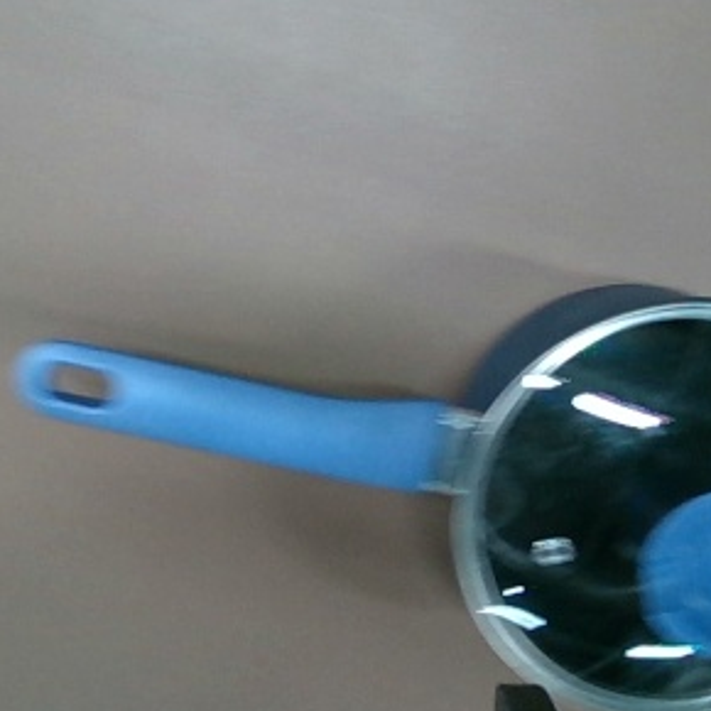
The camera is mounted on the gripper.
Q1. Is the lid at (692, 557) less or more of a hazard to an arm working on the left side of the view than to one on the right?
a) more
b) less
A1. b

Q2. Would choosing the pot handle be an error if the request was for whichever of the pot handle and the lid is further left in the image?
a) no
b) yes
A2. a

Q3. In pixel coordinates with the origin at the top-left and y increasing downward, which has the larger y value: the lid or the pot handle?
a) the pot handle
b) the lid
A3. b

